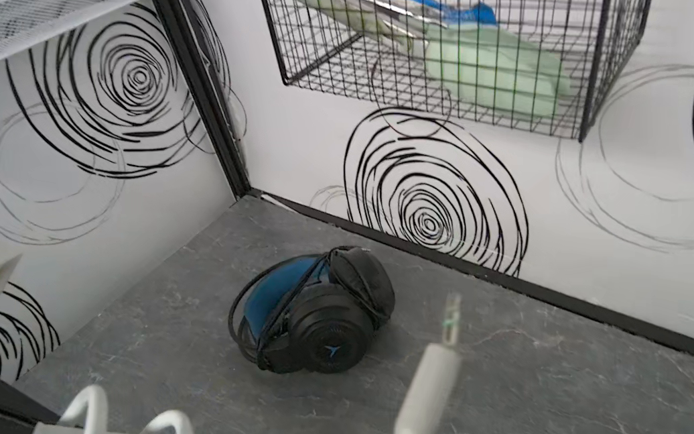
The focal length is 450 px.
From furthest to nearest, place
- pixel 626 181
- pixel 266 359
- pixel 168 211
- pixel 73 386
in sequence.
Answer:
pixel 168 211 > pixel 73 386 > pixel 266 359 > pixel 626 181

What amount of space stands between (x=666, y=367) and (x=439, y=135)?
1.187 ft

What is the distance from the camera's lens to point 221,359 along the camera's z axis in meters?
0.597

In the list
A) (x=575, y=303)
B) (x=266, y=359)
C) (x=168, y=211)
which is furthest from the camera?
(x=168, y=211)

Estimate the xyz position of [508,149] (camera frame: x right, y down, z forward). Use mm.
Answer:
(197, -75, 543)

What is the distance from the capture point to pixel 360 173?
0.735 metres

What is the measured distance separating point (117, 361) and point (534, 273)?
0.591 meters

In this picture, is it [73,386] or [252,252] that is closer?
[73,386]

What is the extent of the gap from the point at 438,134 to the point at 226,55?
418 millimetres

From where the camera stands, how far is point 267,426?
0.505m

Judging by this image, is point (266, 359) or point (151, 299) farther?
point (151, 299)

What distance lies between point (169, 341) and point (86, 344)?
0.448 feet

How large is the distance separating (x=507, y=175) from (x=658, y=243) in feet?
0.587

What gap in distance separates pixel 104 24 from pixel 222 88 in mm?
206

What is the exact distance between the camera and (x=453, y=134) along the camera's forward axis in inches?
23.07

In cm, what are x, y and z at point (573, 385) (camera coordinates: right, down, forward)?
(24.5, 17.1, 46.5)

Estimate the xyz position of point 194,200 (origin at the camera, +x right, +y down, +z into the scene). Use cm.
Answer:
(-29.3, -2.6, 88.5)

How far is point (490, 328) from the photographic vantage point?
21.40 inches

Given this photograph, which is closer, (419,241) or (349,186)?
(419,241)

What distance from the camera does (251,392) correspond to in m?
0.546

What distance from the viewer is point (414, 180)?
66.8 centimetres

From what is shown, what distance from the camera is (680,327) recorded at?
501mm

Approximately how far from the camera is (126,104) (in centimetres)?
75.6
